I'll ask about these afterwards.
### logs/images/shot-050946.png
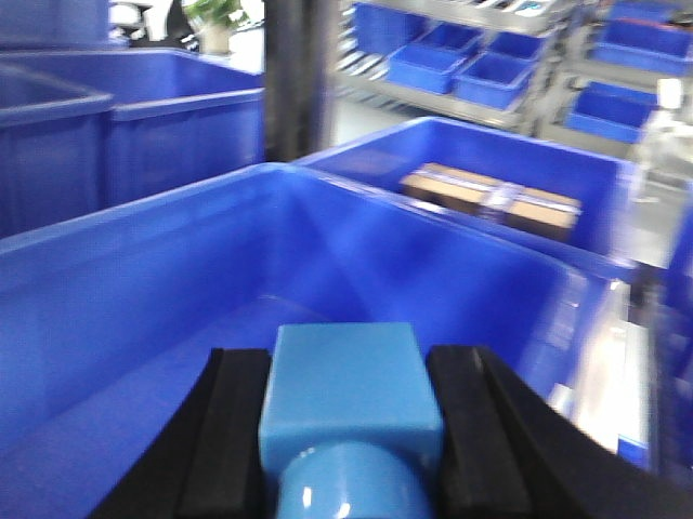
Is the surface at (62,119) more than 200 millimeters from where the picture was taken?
Yes
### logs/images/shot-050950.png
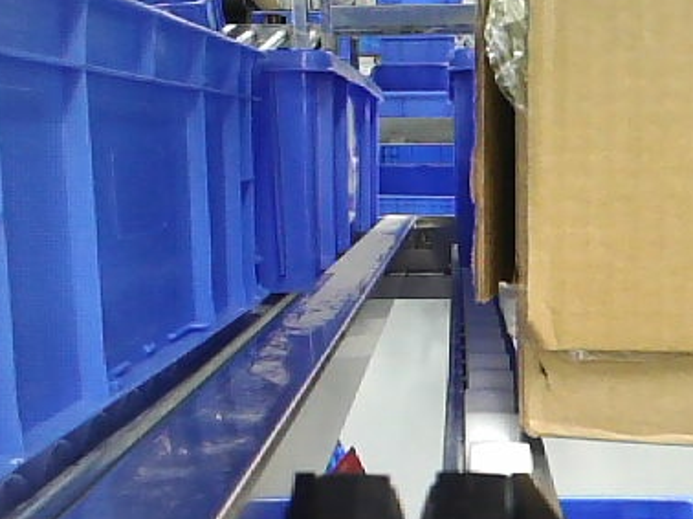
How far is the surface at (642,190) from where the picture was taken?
301 millimeters
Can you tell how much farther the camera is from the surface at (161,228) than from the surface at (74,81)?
101 millimeters
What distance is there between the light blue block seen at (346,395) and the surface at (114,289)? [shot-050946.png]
357 millimeters
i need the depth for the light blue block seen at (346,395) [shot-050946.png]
94 millimeters
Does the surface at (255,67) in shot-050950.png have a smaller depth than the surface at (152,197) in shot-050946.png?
No
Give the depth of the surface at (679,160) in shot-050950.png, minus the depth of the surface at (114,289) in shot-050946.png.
-106 millimeters
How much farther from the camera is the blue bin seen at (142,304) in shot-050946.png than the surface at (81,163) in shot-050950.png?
85 millimeters
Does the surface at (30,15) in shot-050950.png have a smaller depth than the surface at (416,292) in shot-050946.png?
Yes
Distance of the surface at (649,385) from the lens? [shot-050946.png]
629 millimeters
